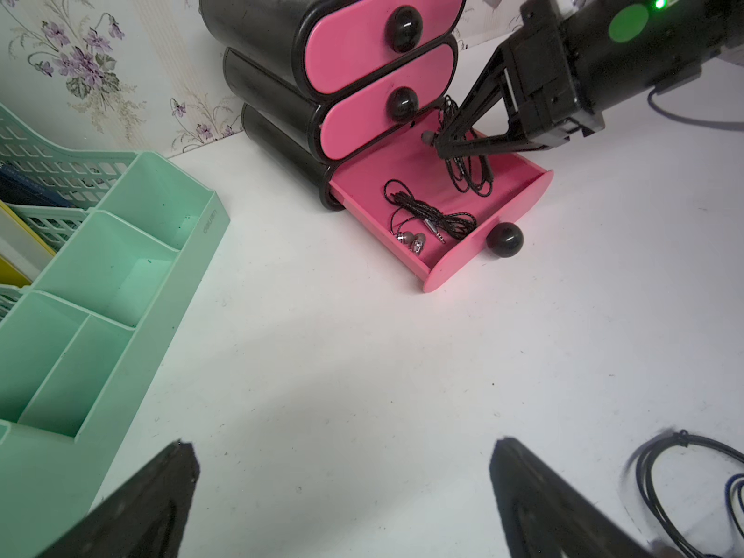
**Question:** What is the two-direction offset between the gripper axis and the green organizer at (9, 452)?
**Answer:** It's 19.1 centimeters to the left and 7.6 centimeters down in the gripper's frame.

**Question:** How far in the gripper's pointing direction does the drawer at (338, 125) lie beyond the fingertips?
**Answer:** Approximately 25.1 centimeters.

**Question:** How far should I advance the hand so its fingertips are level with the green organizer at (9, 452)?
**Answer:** Something like 5.5 centimeters.

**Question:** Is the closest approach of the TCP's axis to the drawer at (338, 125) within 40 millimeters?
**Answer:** No.

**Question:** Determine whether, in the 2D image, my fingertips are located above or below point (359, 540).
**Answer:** In the 2D image, the fingertips are above point (359, 540).

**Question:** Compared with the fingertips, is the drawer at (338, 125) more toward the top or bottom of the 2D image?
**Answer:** The drawer at (338, 125) is nearer the top of the 2D image than the fingertips.

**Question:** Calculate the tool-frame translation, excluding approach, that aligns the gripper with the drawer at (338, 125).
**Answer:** In the end effector's frame, pointing the fingers straight at the drawer at (338, 125) calls for a shift of 0.5 centimeters to the left and 7.4 centimeters up.

